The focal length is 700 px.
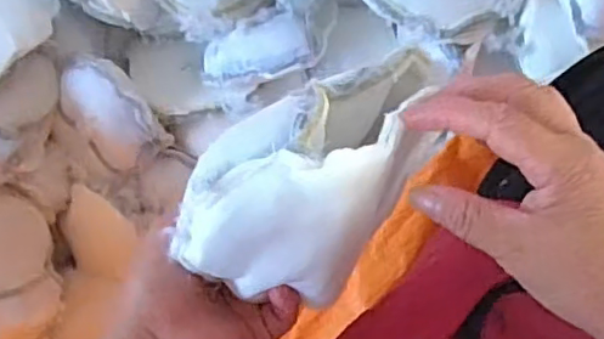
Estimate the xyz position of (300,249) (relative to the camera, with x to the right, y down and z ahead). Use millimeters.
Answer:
(0, 40, 341)

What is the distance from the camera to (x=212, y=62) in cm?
73.4

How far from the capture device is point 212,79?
74.4 centimetres

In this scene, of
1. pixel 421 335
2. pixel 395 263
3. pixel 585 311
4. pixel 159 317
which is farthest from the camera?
pixel 395 263

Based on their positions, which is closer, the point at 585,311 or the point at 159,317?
the point at 585,311

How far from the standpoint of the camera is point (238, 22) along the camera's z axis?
719 millimetres

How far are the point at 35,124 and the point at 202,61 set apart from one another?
185 mm

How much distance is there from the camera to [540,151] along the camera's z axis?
30.3 centimetres

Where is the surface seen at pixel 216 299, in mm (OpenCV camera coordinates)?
(-48, 74, 393)

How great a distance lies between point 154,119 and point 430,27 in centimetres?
29.8

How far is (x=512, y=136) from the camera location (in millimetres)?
306

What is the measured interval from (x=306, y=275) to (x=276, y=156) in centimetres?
8.0

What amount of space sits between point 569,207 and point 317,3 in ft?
1.617

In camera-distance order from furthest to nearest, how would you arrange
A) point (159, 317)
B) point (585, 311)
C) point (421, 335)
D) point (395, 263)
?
point (395, 263), point (421, 335), point (159, 317), point (585, 311)

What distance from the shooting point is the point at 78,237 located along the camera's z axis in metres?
0.795

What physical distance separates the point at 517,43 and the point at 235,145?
440 millimetres

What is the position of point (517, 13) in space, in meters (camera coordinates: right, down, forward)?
(0.210, -0.151, 0.681)

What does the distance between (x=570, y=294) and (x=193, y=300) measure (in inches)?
7.52

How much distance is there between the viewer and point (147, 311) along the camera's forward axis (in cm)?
35.6

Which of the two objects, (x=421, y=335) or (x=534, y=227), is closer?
(x=534, y=227)

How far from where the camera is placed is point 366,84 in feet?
1.162

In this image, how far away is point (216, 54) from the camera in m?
0.722

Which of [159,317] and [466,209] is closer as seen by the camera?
[466,209]
